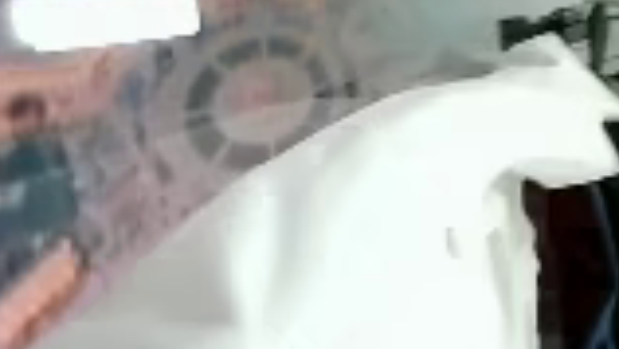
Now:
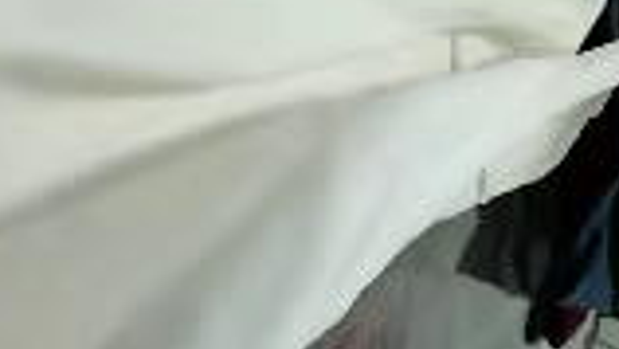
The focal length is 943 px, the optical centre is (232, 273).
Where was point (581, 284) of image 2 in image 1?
out of view
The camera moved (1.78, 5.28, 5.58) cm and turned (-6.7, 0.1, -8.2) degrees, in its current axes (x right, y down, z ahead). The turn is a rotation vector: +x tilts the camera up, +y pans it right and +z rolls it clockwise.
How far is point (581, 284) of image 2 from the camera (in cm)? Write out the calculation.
Match in image 1: out of view, so can't triangulate
Depth ≈ 87.6 cm
